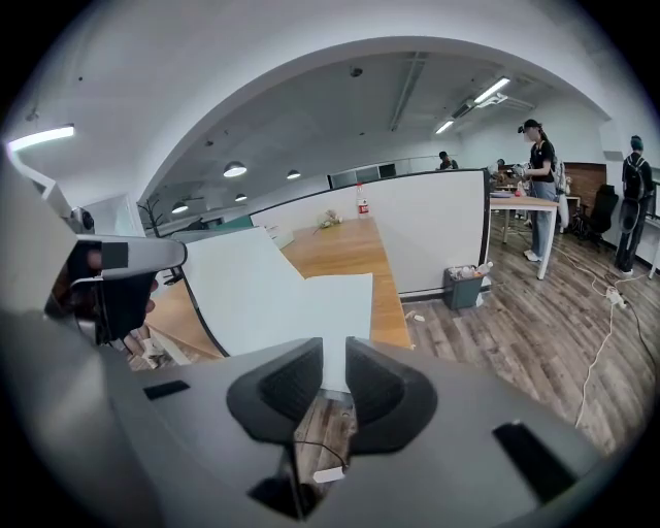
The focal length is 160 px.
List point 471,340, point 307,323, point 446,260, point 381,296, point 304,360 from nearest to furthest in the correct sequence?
point 304,360 < point 307,323 < point 381,296 < point 471,340 < point 446,260

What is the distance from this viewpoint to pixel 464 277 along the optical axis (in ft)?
2.859

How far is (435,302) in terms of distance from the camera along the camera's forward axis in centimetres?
112.7

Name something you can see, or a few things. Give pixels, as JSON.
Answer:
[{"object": "notebook", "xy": [269, 290]}]

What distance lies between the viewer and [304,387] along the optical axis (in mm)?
80

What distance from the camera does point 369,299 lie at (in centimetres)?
22.3

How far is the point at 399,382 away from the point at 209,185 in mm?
6674

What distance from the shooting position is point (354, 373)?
8.9 cm

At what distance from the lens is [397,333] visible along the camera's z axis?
0.524ft

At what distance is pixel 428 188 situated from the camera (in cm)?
83.8

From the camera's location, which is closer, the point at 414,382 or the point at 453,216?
the point at 414,382

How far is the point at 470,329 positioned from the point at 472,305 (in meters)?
0.238

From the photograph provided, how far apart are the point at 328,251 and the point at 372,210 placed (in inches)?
24.42

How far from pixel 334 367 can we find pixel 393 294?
139 millimetres

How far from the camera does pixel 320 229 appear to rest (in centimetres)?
91.7

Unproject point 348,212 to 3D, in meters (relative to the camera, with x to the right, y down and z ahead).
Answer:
(0.094, -0.331, 1.004)

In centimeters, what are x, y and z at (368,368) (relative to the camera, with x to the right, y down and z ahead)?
(1.9, 5.9, 7.6)

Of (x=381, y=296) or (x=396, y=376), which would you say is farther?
(x=381, y=296)
